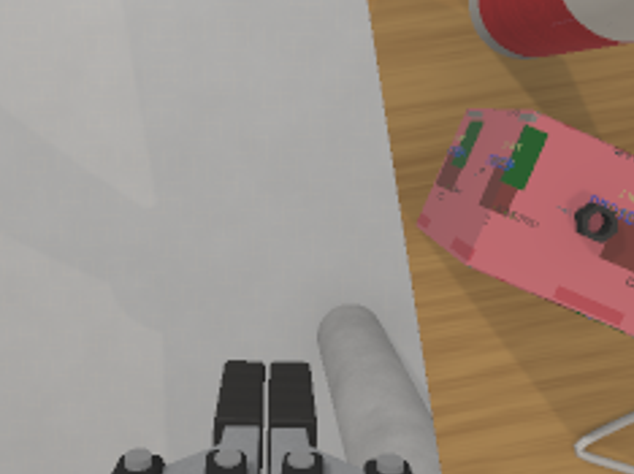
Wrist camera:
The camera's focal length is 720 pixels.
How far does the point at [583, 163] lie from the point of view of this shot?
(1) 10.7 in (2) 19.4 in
1
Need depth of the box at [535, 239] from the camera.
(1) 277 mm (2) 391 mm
1
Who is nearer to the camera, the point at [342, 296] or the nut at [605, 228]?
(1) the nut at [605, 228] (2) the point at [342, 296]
1
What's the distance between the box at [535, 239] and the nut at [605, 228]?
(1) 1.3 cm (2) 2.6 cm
2
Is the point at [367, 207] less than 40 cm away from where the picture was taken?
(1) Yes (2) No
2
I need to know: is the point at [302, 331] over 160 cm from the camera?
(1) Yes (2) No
2
